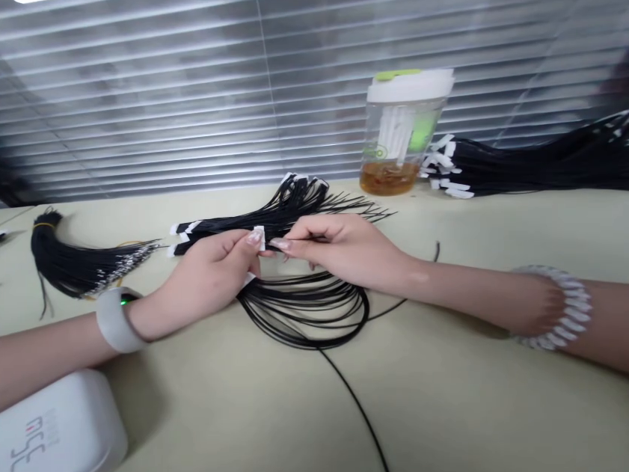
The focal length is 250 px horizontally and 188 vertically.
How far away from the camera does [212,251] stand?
178 mm

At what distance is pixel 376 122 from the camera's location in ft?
1.038

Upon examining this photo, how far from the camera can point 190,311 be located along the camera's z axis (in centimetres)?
16.1

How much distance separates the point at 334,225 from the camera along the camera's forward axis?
19.7 centimetres

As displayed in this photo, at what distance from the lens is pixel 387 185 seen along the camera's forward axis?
381 mm

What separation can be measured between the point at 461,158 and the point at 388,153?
0.099m

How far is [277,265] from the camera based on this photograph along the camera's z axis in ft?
0.817

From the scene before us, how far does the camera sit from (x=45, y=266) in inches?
9.66

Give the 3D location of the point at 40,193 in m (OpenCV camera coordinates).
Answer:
(-0.571, -0.117, 0.418)

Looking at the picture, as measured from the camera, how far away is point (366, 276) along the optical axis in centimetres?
18.5

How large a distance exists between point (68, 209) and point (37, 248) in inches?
6.57

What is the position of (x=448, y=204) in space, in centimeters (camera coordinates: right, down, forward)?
(16.8, -5.5, 34.9)

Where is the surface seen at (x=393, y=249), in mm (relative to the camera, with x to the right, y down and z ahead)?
(55, 13, 193)

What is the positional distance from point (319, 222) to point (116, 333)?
175 millimetres

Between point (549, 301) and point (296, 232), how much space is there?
0.522ft

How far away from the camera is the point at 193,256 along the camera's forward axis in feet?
0.573
